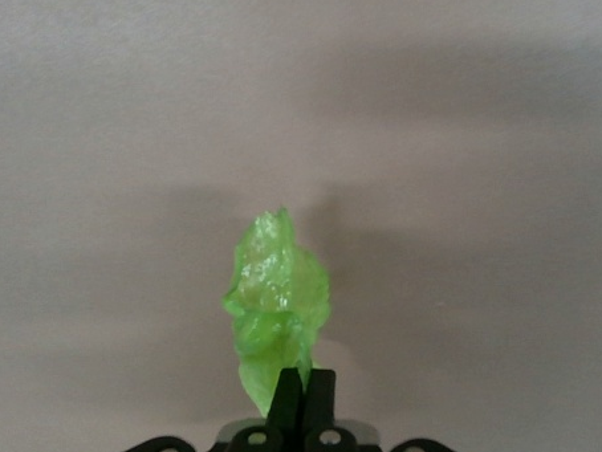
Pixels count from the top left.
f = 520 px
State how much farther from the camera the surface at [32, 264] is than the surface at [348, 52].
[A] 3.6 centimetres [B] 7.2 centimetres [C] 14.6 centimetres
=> A
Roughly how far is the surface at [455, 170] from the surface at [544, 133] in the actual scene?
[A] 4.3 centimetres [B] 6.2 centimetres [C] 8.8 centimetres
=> A
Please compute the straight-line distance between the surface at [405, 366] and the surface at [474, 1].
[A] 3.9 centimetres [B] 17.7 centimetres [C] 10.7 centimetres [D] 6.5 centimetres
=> B
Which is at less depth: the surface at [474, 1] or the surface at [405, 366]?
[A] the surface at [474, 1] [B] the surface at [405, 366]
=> A
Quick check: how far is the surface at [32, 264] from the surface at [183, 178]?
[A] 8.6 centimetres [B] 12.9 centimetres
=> A
